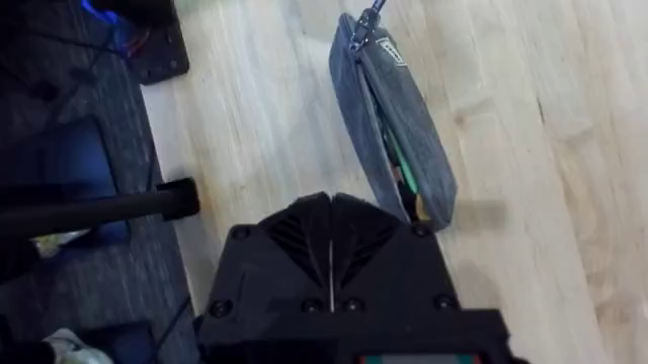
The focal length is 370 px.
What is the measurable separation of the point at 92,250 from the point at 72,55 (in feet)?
2.49

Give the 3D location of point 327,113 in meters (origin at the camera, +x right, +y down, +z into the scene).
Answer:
(-0.001, -0.074, 0.435)

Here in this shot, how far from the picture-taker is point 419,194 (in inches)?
14.24

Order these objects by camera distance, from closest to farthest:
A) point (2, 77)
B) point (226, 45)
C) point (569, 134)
point (569, 134) < point (226, 45) < point (2, 77)

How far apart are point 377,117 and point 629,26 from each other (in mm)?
293

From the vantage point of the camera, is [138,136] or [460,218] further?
[138,136]

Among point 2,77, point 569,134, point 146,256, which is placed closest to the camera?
point 569,134

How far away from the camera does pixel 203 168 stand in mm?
458

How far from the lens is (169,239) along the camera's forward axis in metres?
1.36

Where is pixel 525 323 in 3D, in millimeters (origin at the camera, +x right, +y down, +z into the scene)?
(217, 161, 405)

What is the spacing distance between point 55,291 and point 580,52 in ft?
5.87

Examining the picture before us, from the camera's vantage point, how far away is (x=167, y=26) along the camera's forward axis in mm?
451

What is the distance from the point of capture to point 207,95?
45.6cm

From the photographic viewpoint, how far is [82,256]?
4.628 feet

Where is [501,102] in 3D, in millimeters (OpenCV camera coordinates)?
(190, -81, 406)

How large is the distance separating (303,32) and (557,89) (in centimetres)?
28.8

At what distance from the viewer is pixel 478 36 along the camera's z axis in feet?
1.34

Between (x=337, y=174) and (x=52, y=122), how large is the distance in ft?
4.92

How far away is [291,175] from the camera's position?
0.44 metres

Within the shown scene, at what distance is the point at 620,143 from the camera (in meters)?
0.39

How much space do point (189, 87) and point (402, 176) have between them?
28.7 centimetres

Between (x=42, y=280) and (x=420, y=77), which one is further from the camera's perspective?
(x=42, y=280)
